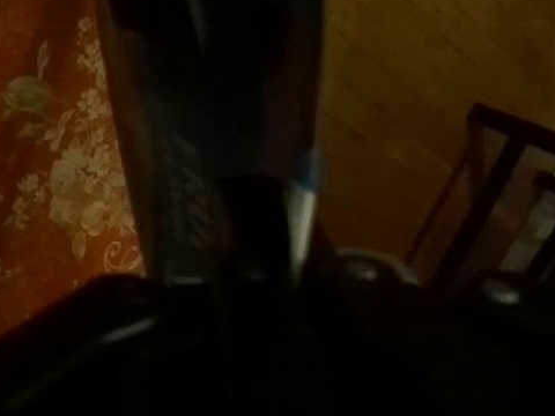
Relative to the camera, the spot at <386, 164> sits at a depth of 6 feet.
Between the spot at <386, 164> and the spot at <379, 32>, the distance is 1 foot.
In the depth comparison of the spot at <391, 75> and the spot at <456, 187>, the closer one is the spot at <391, 75>.
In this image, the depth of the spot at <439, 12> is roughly 6 feet.
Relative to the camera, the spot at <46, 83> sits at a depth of 2 feet.
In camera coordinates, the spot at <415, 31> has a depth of 6 feet.
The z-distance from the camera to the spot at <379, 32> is 5 feet.
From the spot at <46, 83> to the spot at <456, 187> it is 5 feet.
